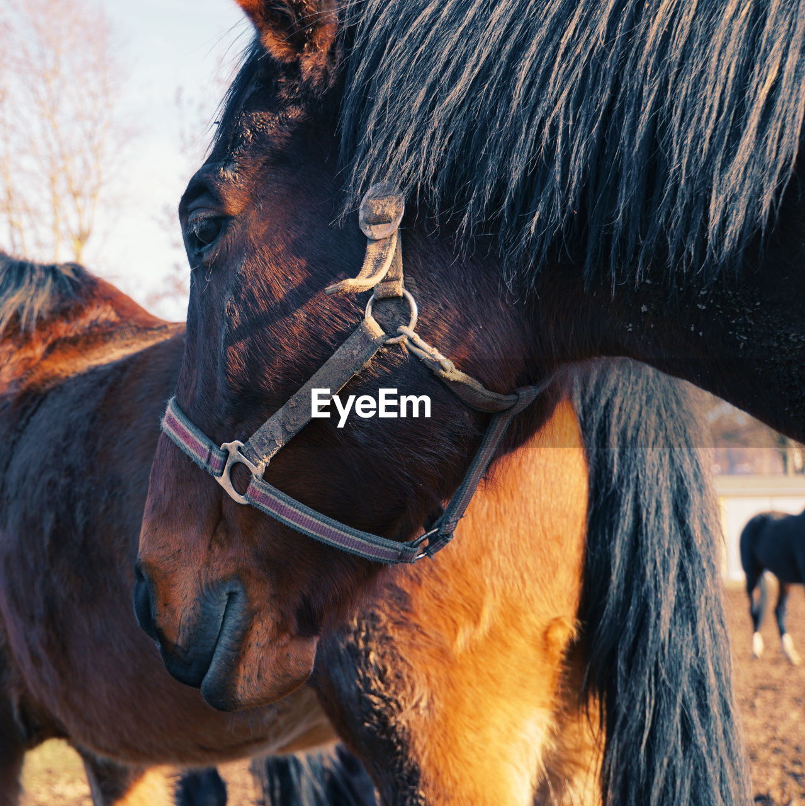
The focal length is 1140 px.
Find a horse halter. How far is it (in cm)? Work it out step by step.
Pixel: (336, 377)
Edges: (287, 526), (400, 193)
Apparent size = sqrt((400 - 287)**2 + (526 - 193)**2) = 352 px
Actual size ~ 29.9 cm
Distance from the camera = focal length * actual size / apparent size = 1140 * 29.9 / 352 = 96.8 cm
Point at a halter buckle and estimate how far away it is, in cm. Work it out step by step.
Pixel: (228, 469)
Edges: (237, 503), (238, 439)
Apparent size = sqrt((238 - 237)**2 + (503 - 439)**2) = 64 px
Actual size ~ 5.5 cm
Distance from the camera = focal length * actual size / apparent size = 1140 * 5.5 / 64 = 98.0 cm
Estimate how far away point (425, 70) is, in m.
0.94
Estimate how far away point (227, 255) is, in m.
1.00
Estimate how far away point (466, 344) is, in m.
0.95
